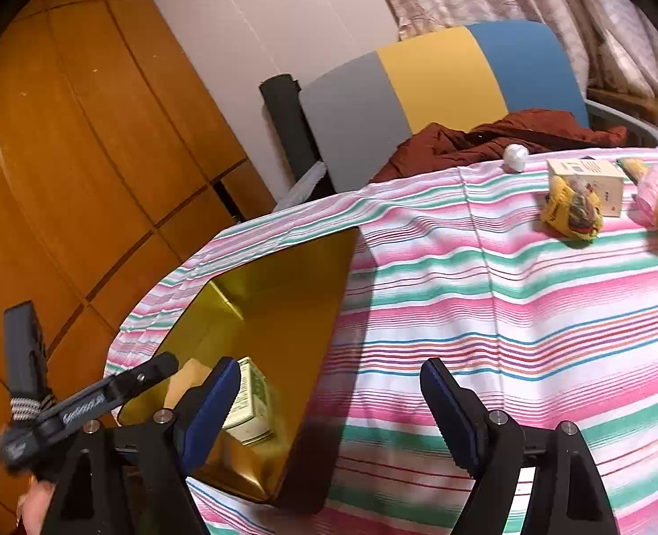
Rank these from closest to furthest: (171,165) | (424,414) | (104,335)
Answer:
1. (424,414)
2. (104,335)
3. (171,165)

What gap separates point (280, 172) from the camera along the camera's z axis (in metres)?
1.46

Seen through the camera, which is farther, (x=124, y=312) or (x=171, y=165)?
(x=171, y=165)

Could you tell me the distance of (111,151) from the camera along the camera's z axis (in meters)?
0.68

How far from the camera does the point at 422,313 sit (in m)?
0.22

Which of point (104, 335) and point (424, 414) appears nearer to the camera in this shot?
point (424, 414)

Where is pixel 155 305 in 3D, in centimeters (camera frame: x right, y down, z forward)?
(-48.2, 9.7, 64.7)

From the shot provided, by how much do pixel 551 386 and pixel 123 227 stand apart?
1056 millimetres

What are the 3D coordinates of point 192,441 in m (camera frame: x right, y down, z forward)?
(-0.041, 0.051, 0.063)

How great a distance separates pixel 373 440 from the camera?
0.496ft

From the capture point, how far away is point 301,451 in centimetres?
12.3

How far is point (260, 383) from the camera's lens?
0.718ft

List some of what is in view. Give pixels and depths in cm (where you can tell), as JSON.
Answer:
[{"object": "yellow packet", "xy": [571, 209]}, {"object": "carton", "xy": [251, 405], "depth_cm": 17.9}, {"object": "maroon cloth", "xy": [487, 143], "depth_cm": 47.2}, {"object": "tin", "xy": [327, 312]}, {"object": "white box", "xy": [594, 183]}, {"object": "white ball", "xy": [516, 157], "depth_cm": 30.6}]

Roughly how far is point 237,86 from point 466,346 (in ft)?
4.98

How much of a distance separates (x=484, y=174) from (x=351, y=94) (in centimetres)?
74.2

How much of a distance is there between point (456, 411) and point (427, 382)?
0.03 metres

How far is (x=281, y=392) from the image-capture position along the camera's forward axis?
23.2cm

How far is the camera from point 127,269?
0.72 metres
